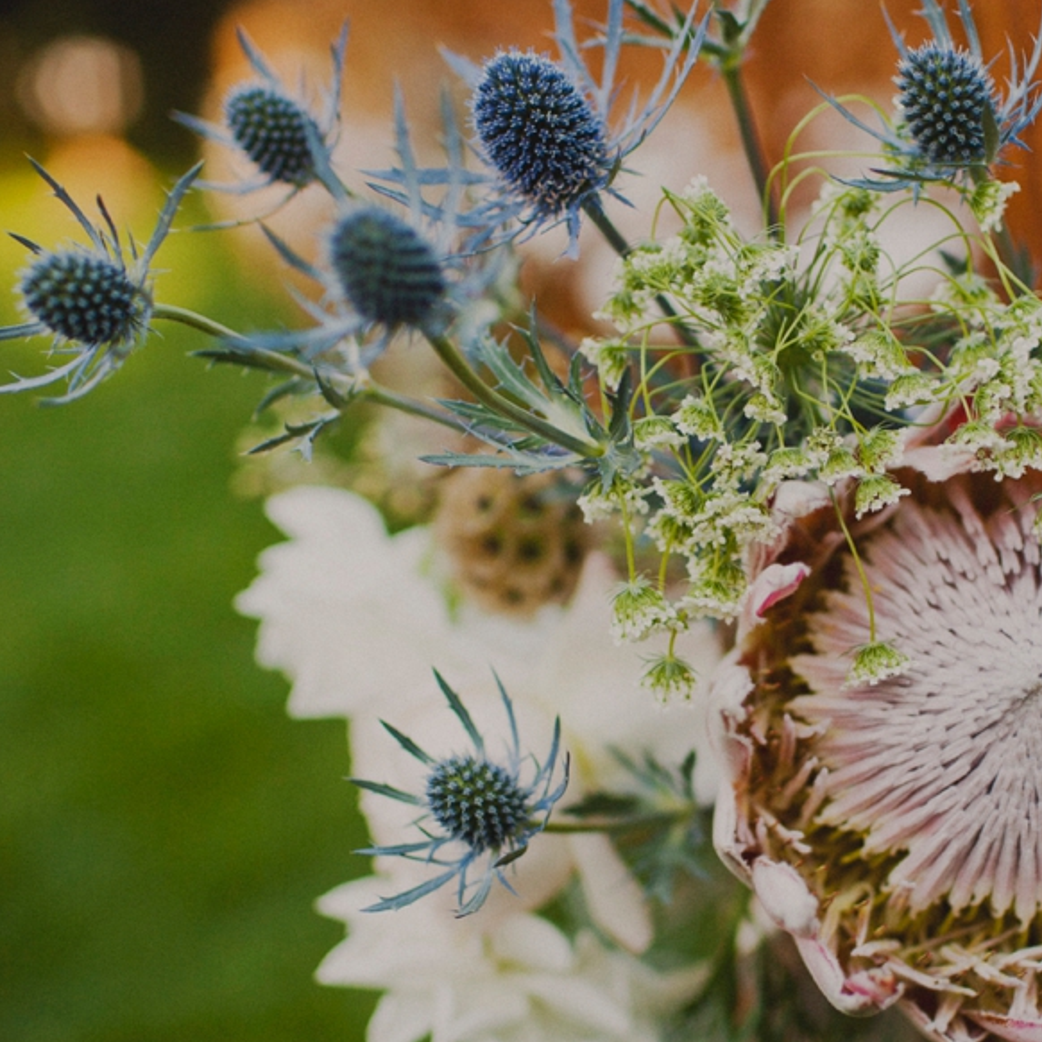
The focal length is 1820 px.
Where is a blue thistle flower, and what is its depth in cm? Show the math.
Location: (563, 117)
Edges: (477, 226), (691, 11)
Size in the image = √((691 - 477)² + (226 - 11)²) = 303 px
Actual size ≈ 6.2 cm
Distance = focal length × actual size / size in the image = 1820 × 6.2 / 303 = 37.2 cm
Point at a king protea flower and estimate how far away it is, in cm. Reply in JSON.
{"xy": [1019, 747], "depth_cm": 39.0}
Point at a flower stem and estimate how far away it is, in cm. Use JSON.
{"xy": [722, 15], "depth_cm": 39.0}
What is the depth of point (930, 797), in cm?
39.4
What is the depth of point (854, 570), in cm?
40.9
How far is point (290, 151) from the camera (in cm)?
37.7
